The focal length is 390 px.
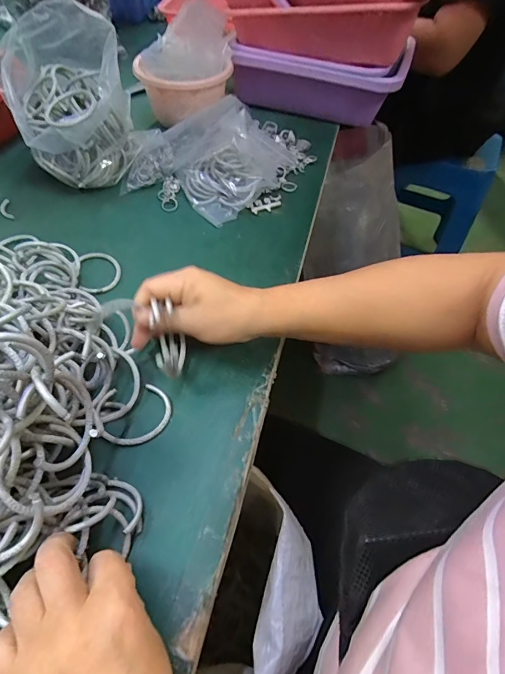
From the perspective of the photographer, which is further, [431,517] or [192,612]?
[431,517]

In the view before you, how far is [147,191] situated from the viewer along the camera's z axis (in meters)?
0.55

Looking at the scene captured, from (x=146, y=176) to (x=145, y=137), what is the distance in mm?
87

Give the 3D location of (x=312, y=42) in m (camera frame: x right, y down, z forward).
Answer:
(0.092, -0.457, 0.608)

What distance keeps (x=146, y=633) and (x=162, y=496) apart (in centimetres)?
10.4

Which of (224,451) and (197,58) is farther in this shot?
(197,58)

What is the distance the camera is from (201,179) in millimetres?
535

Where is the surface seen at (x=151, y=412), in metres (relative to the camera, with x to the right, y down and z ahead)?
(-0.092, 0.068, 0.352)

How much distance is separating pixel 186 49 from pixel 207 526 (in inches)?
24.98

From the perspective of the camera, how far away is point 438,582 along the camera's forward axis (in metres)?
0.23

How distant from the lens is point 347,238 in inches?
36.20

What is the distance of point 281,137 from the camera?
63.6cm

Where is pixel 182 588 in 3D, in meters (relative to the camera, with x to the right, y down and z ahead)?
(-0.050, 0.178, 0.278)

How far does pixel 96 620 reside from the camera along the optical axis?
20.3 centimetres

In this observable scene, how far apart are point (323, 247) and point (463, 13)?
480 mm

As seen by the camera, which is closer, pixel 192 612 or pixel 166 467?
pixel 192 612

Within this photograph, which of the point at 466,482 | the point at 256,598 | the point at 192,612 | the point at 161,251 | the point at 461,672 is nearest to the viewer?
the point at 461,672

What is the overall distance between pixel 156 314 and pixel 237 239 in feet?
0.71

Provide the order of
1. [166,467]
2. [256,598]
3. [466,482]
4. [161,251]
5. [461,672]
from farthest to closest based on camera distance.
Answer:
[256,598], [161,251], [466,482], [166,467], [461,672]

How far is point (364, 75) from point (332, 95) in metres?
0.07

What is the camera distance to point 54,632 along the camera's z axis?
0.20 meters

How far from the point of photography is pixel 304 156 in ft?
2.00

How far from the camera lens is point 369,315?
0.33 m
